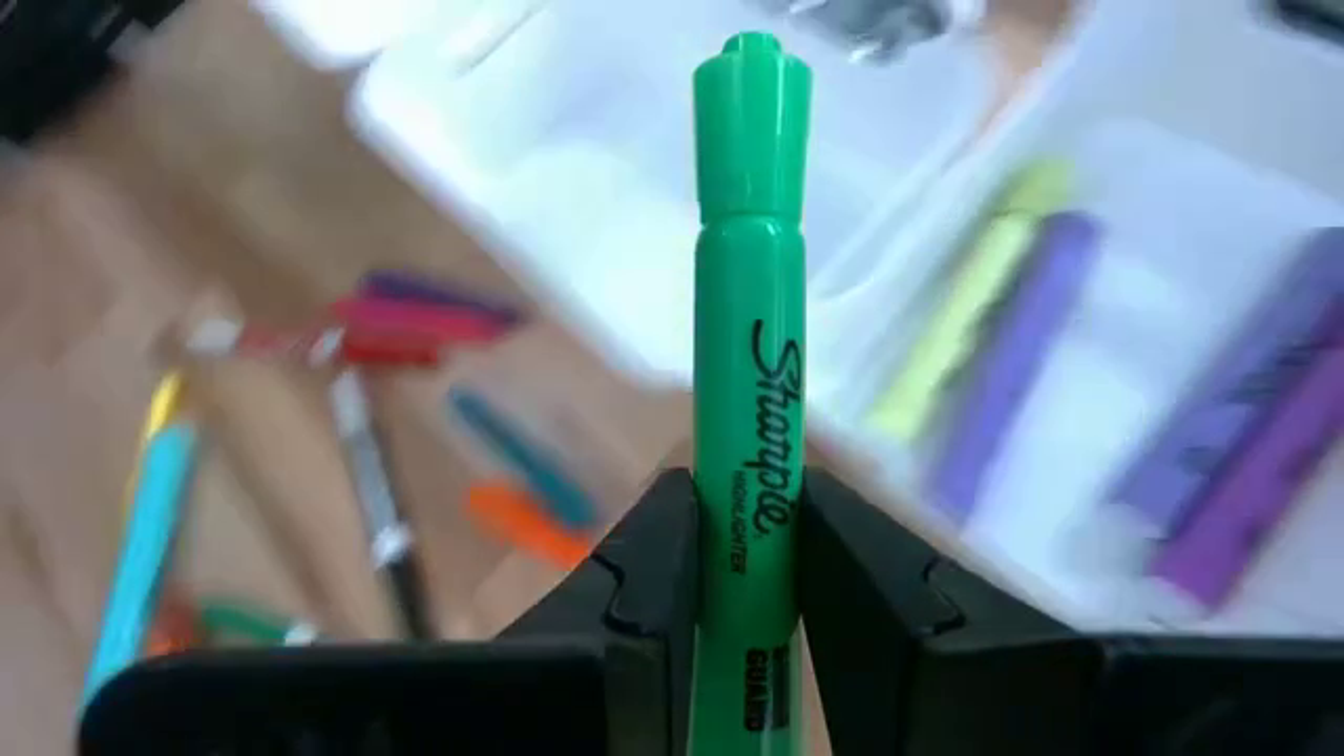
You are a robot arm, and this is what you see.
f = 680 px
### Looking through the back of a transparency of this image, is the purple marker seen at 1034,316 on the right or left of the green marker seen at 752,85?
Left.

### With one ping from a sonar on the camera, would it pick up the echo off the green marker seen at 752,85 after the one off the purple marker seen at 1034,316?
No.

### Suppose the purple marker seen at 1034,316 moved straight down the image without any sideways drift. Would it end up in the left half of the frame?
No.

